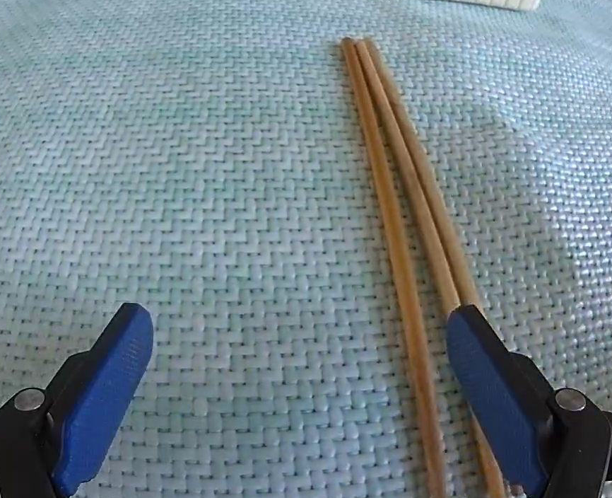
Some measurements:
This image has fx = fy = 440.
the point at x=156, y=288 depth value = 5.7 in
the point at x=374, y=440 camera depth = 4.9 in
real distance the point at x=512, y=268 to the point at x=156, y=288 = 5.3 in
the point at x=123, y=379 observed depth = 3.8 in
